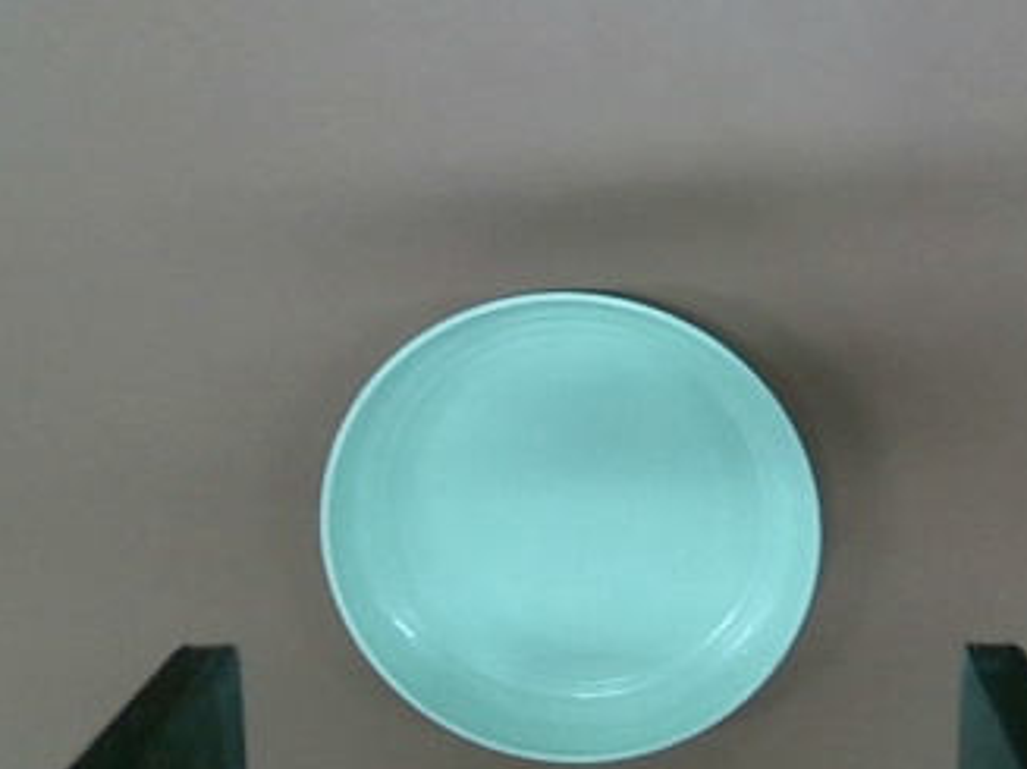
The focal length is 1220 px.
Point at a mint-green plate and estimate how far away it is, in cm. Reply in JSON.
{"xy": [570, 497], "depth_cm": 49.9}
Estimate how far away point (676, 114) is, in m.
0.478
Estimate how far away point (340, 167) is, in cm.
48.5
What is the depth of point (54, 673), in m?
0.526
